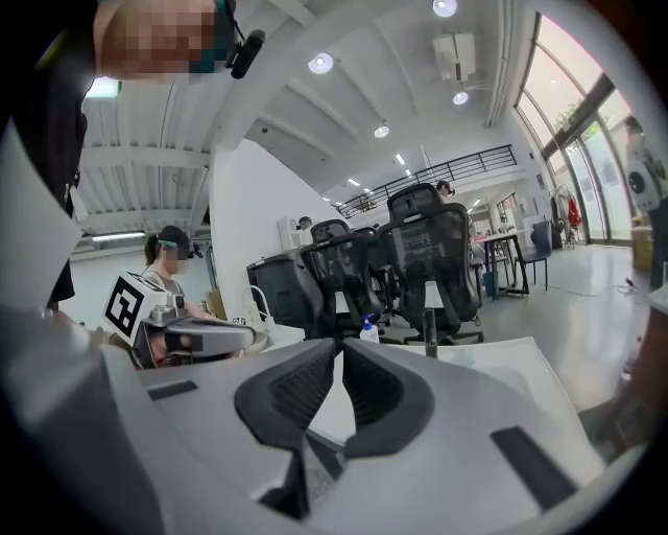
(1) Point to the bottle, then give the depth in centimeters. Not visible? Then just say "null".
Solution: (367, 329), 53 centimeters
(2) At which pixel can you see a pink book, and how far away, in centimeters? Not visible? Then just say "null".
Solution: null
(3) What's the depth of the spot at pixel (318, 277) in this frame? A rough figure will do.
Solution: 118 centimeters
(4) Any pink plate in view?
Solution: no
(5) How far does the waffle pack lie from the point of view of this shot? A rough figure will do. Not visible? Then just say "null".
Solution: null
